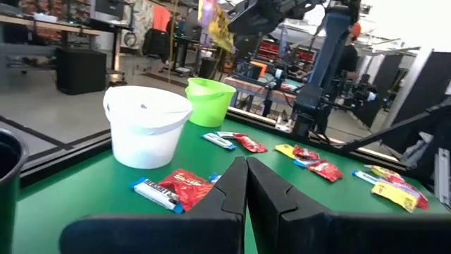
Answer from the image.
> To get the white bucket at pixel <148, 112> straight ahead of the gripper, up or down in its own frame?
Down.
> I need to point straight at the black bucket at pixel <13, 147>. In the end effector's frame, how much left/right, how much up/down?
Left by 203 mm / down by 30 mm.
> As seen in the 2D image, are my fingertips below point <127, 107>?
Yes.
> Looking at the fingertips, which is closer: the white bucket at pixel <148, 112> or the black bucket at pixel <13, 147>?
The black bucket.
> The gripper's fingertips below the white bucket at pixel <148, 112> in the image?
Yes.
